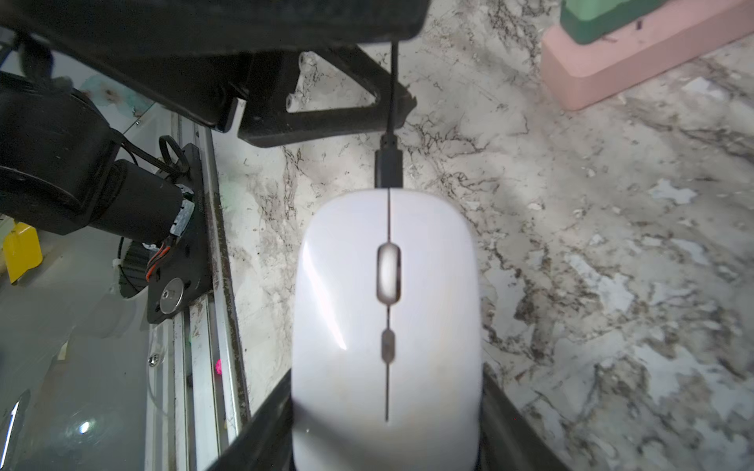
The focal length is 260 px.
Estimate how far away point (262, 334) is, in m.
0.201
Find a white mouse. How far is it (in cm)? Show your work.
Position in the image: (386, 393)
Opposite edges: (293, 329), (480, 329)
Span in pixels = 480 - 293 = 187 px
True span ≈ 5.2 cm
Distance = focal length · true span / span in pixels = 260 · 5.2 / 187 = 7.2 cm
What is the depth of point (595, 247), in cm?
13.4
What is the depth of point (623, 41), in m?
0.136
